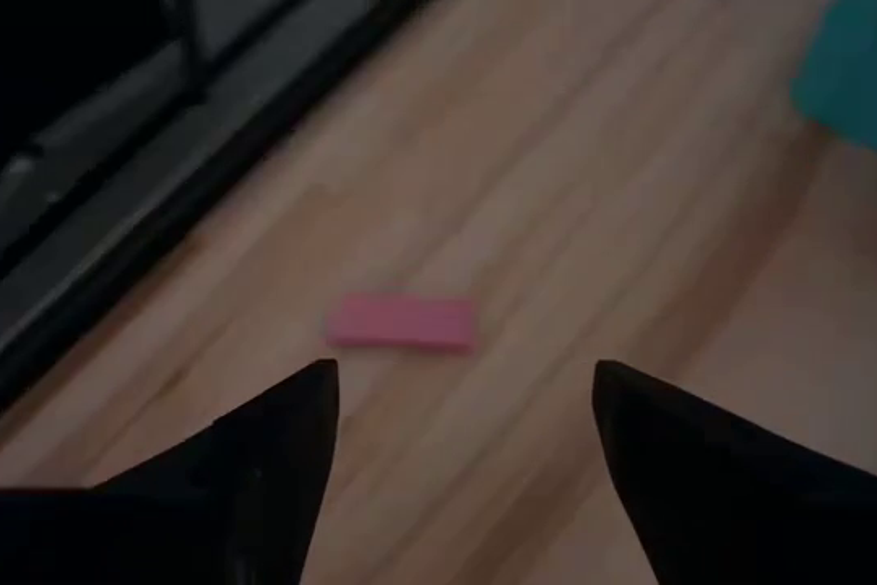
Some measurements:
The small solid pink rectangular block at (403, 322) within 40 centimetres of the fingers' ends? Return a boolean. True
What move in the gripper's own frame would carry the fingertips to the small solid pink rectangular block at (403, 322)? 2.2 centimetres to the left; 5.9 centimetres down; 17.7 centimetres forward
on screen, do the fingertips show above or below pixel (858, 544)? Above
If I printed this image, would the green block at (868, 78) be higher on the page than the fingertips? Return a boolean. True
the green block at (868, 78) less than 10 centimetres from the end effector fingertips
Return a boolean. False
